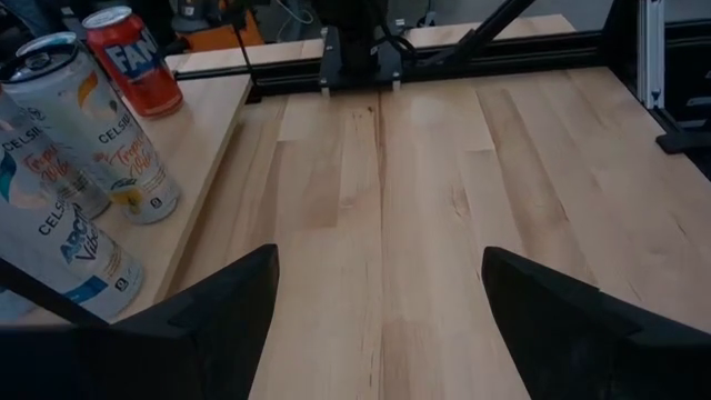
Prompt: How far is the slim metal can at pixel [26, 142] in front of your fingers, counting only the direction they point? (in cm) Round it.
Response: Around 20 cm forward.

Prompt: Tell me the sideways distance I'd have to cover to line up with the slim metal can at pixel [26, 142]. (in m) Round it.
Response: Just about 0.29 m to the left.

